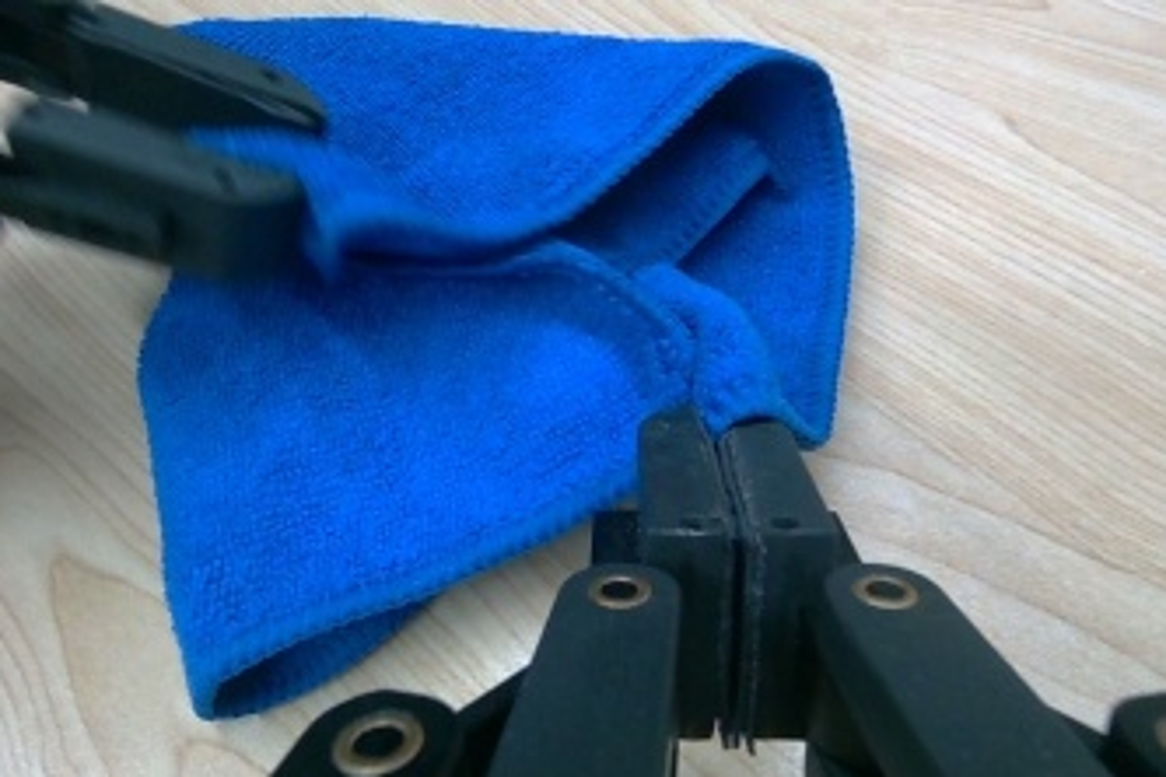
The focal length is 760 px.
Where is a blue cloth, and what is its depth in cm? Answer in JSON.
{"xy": [572, 274], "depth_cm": 13.1}
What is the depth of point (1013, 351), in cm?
15.7
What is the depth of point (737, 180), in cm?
16.9
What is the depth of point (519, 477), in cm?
11.7
